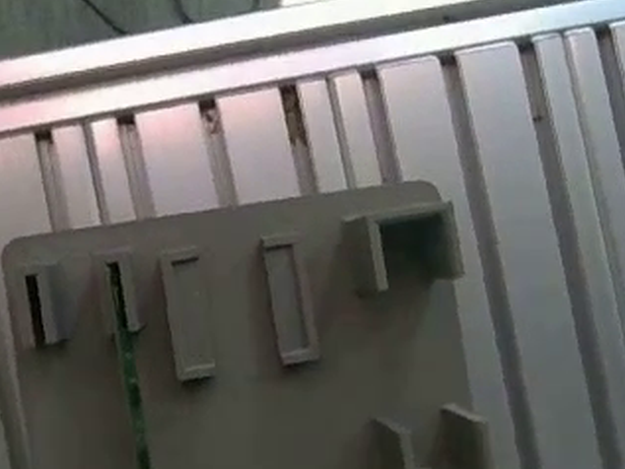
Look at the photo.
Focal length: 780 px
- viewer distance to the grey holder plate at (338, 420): 36.7 centimetres
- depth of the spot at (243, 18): 37.8 centimetres
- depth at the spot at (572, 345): 39.6 centimetres
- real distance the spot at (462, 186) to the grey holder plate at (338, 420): 12.7 centimetres
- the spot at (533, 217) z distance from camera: 39.7 centimetres
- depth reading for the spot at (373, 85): 39.3 centimetres
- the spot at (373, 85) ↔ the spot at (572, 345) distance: 15.8 centimetres
